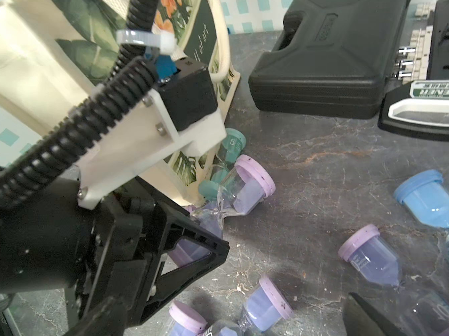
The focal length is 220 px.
1. Measure the gap from the fingertips to the canvas bag located at (25, 71).
about 10.7 in
